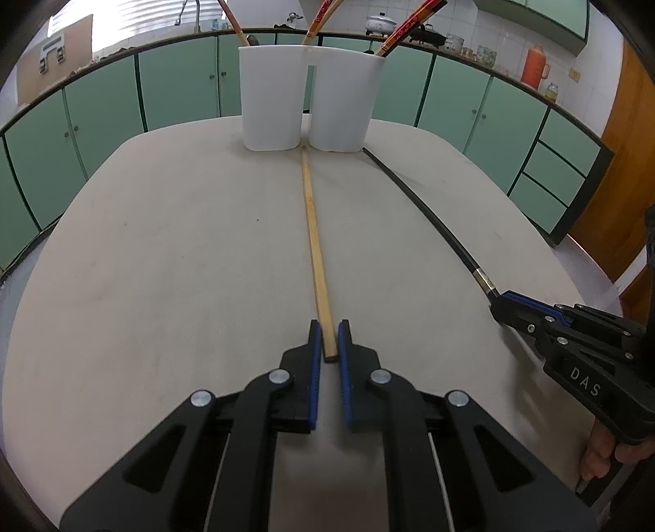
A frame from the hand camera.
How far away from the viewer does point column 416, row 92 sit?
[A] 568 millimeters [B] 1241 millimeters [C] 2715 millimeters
[B] 1241 millimeters

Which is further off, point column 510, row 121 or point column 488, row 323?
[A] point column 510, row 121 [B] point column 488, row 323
[A] point column 510, row 121

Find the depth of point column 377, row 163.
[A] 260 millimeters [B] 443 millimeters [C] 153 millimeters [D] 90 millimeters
[A] 260 millimeters

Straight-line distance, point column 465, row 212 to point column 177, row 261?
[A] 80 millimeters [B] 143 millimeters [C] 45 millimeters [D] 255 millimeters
[D] 255 millimeters

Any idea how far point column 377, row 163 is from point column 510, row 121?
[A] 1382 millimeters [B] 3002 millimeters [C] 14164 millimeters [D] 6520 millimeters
[A] 1382 millimeters

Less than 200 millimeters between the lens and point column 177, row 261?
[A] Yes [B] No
[A] Yes

